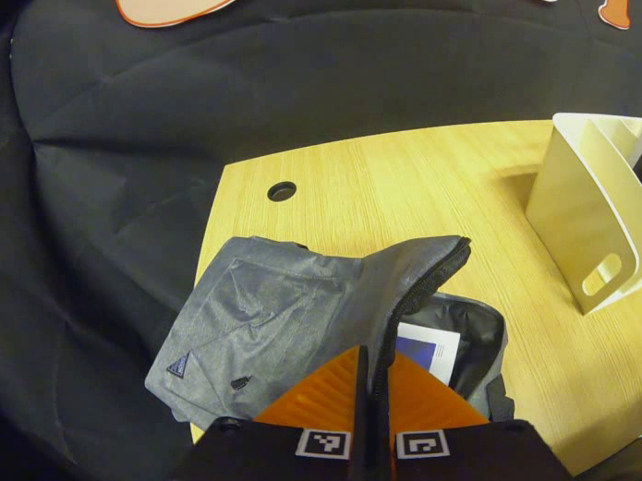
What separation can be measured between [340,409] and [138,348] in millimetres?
789

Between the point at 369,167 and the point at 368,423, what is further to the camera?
the point at 369,167

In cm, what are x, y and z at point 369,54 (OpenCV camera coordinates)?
(7.5, -38.8, 43.9)

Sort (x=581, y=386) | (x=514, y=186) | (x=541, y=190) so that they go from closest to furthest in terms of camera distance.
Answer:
(x=581, y=386) < (x=541, y=190) < (x=514, y=186)

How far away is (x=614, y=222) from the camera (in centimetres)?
20.5

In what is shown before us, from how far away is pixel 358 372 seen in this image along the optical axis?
11.2cm

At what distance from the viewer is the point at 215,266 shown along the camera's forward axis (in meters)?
0.43

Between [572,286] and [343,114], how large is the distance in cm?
56.2

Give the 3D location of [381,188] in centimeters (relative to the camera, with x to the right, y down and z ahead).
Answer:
(10.8, -10.6, 51.6)

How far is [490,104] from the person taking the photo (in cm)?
54.6

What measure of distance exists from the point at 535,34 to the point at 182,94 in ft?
2.44

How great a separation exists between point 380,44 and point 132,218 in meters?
0.72

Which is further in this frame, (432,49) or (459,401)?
(432,49)

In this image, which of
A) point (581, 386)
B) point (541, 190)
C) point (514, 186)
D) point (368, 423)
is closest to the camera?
point (368, 423)

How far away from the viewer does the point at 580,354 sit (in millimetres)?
254

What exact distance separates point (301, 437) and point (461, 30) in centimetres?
65.2

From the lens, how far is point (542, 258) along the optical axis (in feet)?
1.19

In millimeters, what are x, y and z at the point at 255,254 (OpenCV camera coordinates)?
(-97, 23, 429)

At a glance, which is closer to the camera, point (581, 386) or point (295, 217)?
point (581, 386)

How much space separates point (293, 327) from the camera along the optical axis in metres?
0.35

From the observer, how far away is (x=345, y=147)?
0.62m

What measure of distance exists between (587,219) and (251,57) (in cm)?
60.3

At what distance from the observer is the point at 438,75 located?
0.48 metres
